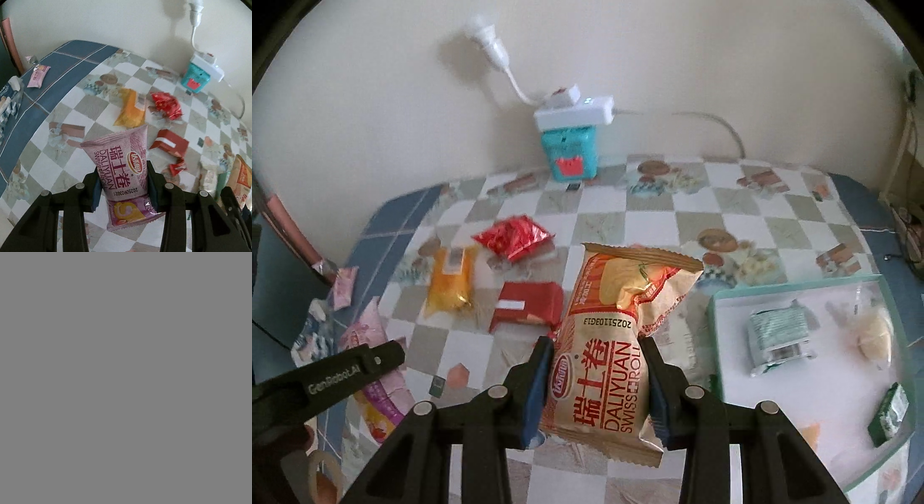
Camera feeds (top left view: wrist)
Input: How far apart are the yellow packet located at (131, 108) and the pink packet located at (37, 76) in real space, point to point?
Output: 0.298 metres
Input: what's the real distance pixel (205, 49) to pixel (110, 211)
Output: 0.449 metres
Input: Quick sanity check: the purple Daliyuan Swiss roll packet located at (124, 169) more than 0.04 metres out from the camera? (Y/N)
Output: Y
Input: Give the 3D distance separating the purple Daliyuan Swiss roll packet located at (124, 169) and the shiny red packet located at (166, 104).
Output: 0.219 metres
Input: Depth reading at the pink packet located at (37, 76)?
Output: 0.261 metres
